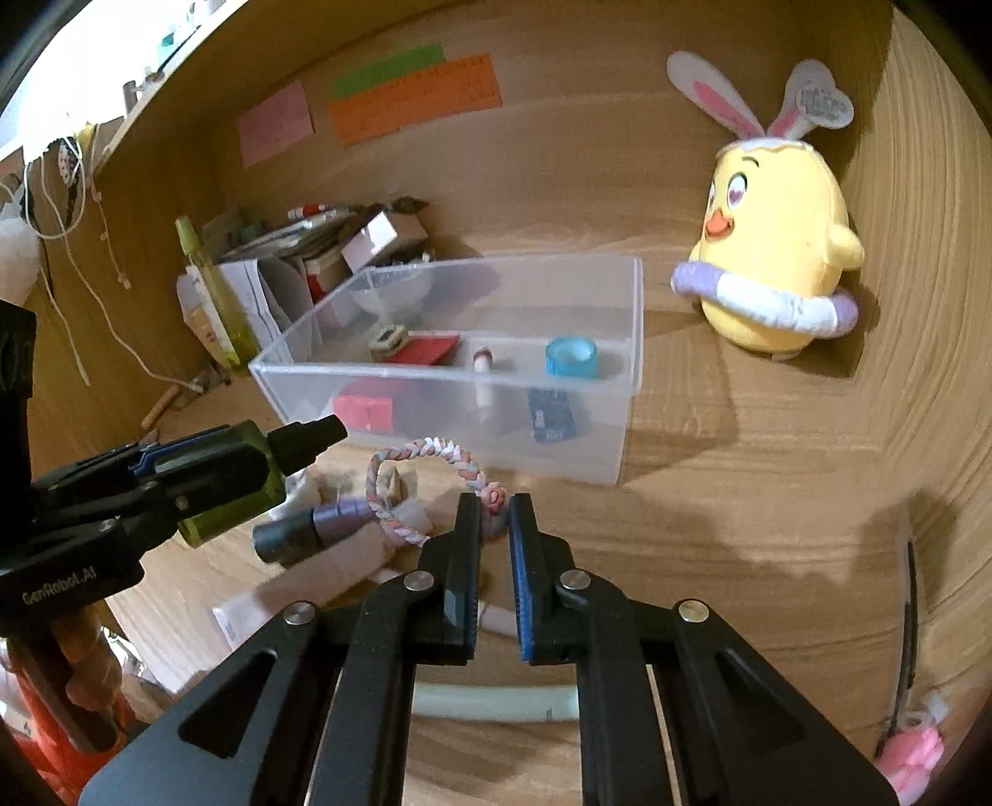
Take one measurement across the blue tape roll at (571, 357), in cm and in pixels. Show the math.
Actual size ≈ 3.8 cm
Opposite edges: (545, 358), (598, 358)
Apparent size = 598 - 545 = 53 px
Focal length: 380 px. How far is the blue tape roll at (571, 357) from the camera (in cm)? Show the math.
Distance = focal length · actual size / apparent size = 380 · 3.8 / 53 = 27.2 cm
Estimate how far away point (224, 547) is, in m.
0.216
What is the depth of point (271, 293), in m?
0.339
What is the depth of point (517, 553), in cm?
8.7
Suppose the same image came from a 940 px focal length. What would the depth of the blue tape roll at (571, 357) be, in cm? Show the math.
Distance = focal length · actual size / apparent size = 940 · 3.8 / 53 = 67.4 cm
